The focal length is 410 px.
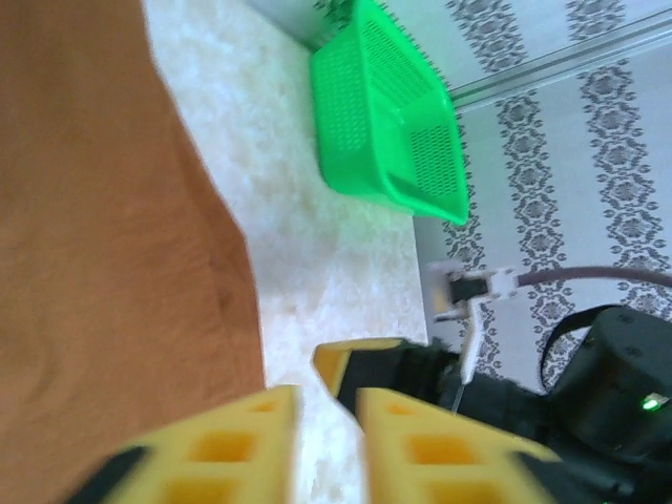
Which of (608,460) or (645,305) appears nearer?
(608,460)

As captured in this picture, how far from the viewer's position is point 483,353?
0.767m

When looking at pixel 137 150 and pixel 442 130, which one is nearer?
pixel 137 150

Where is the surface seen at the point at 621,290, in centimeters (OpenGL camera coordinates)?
(46.8, -5.6, -65.5)

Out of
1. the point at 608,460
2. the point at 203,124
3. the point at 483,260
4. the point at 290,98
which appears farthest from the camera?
the point at 483,260

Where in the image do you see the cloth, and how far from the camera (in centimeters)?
(105, 252), 26.7 centimeters

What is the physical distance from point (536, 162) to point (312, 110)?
0.436 meters

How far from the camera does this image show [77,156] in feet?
0.858

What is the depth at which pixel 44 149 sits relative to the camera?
0.247 metres

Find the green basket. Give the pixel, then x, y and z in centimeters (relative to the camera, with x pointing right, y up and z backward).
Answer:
[389, 117], at (10.8, 25.0, -74.5)

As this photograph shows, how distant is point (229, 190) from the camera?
1.287ft

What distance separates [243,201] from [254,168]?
0.140 feet

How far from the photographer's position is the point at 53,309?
0.783 ft

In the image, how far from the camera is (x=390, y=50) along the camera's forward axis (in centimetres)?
60.0

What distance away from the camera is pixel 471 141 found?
795 millimetres

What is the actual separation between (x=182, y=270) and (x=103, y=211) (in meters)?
0.064

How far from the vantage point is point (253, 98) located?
44.2 centimetres

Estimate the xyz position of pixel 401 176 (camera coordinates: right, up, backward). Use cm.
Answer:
(13.2, 14.3, -75.4)

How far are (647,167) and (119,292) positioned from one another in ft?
2.482
